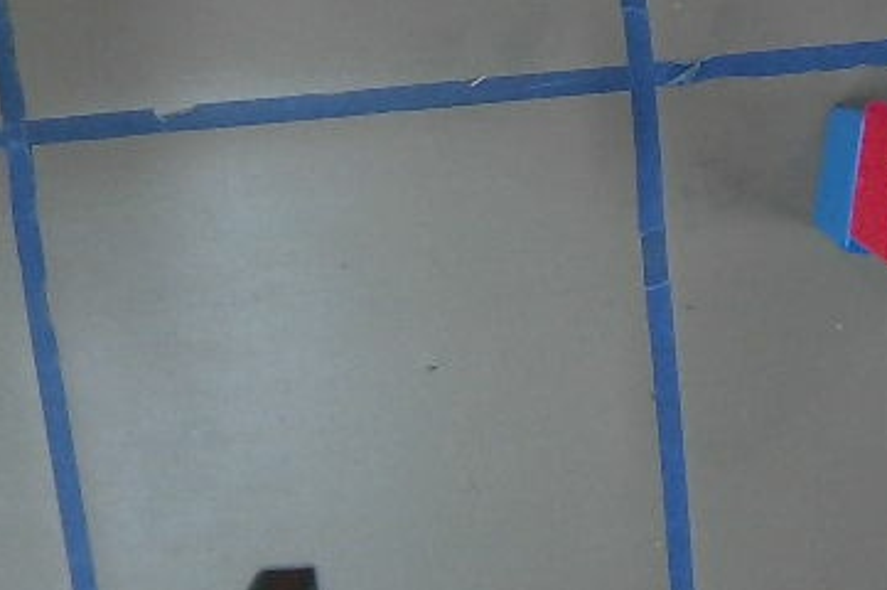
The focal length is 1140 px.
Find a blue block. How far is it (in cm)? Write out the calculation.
Position in the image: (846, 126)
Edges: (839, 109), (841, 247)
Span in pixels = sqrt((841 - 839)^2 + (247 - 109)^2) = 138 px
Real span ≈ 5.4 cm
Distance = focal length * real span / span in pixels = 1140 * 5.4 / 138 = 44.6 cm
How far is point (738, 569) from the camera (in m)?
0.47
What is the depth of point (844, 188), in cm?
41.4
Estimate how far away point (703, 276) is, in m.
0.45
